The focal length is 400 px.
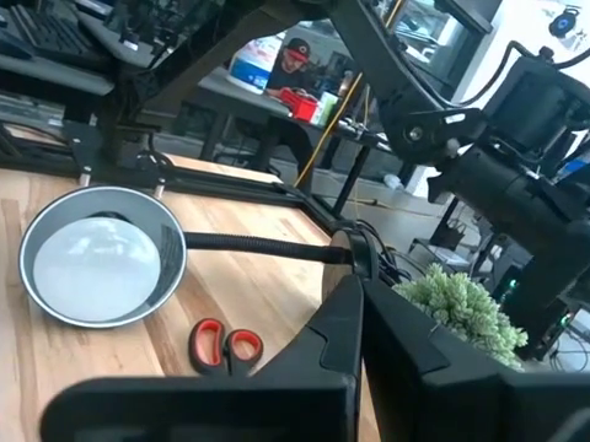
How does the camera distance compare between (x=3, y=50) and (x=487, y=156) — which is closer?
(x=487, y=156)

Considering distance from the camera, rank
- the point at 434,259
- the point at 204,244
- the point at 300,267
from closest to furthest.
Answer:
1. the point at 204,244
2. the point at 300,267
3. the point at 434,259

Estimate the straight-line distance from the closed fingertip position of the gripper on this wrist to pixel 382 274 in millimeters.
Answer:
586

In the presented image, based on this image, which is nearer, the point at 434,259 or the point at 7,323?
the point at 7,323

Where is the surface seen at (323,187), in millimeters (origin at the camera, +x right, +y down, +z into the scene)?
(289, -329, 3879)

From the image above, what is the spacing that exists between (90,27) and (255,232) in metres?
0.750

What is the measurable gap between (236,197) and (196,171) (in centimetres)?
9.1

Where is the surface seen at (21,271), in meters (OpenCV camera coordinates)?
(-0.209, 0.039, 0.323)

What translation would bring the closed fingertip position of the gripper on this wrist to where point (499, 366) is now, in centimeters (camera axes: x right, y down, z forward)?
(1.0, 0.3, -5.2)

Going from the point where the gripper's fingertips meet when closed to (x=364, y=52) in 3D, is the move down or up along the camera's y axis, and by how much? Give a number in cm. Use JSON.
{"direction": "up", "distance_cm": 20.1}

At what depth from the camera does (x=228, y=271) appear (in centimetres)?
52.9

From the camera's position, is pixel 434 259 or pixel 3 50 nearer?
pixel 3 50

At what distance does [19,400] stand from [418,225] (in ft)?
13.962

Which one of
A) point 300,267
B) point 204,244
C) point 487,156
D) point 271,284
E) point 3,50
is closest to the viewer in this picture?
point 487,156

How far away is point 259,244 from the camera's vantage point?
0.489 m

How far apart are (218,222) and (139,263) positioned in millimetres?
282

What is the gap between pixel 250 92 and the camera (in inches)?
42.71

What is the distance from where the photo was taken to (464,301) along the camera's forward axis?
1.297 feet

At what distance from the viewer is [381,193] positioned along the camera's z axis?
4.766m

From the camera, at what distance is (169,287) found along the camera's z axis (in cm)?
38.2

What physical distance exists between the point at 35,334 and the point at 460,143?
408 mm

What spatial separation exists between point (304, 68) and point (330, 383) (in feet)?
11.710

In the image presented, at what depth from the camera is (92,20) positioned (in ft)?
3.571

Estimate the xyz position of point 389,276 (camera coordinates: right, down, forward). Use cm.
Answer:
(16.1, 9.5, 67.0)

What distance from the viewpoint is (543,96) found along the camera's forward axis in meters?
0.343

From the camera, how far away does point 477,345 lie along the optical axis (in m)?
0.378

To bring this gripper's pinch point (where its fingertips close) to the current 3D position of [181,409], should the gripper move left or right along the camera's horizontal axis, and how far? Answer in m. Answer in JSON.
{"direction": "left", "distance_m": 0.030}
